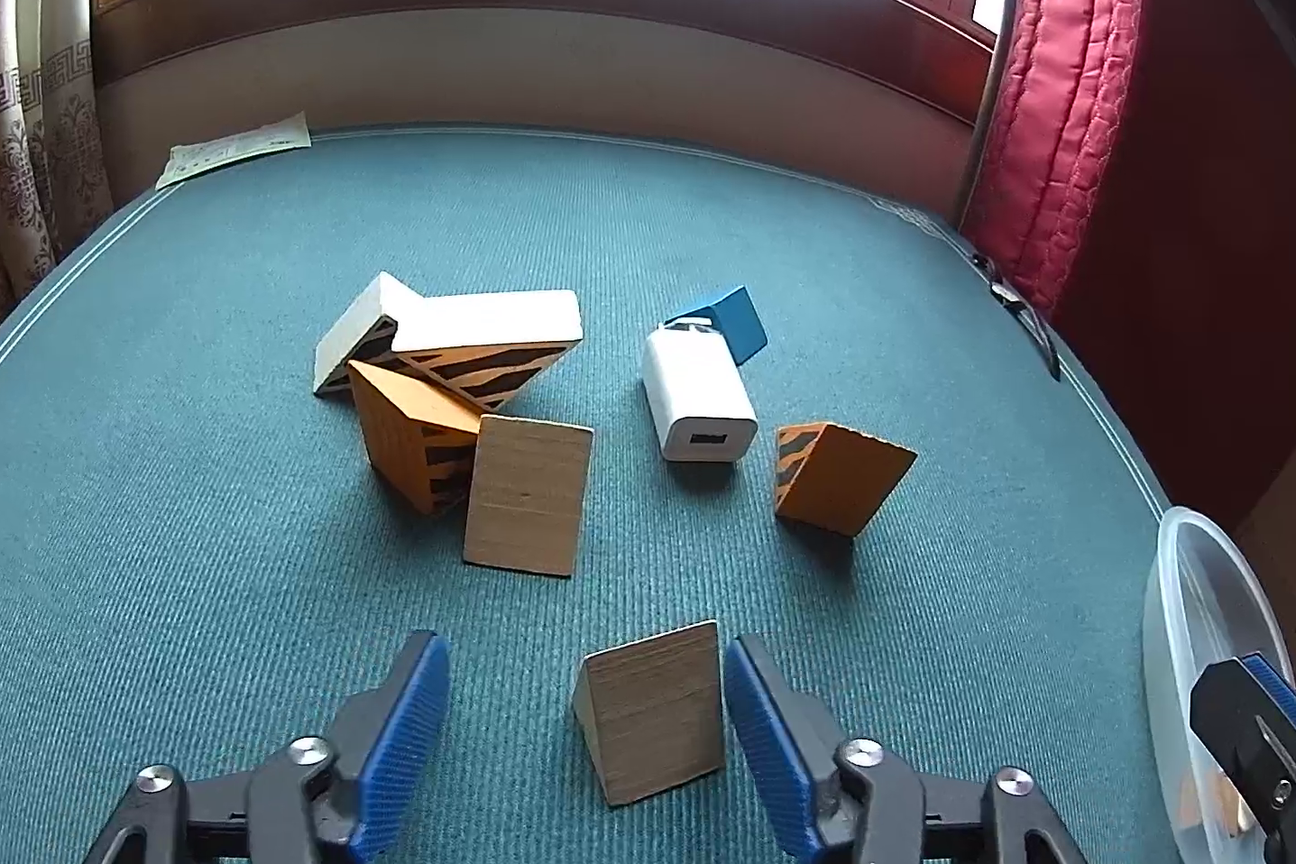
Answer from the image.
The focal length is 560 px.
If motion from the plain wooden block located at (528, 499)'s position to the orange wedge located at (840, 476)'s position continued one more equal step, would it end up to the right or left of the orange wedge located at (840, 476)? right
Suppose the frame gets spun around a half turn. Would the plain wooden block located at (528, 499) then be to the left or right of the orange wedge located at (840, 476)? right
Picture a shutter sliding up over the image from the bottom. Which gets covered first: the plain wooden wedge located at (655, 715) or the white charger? the plain wooden wedge
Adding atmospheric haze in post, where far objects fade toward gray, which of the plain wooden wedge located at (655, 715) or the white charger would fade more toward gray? the white charger
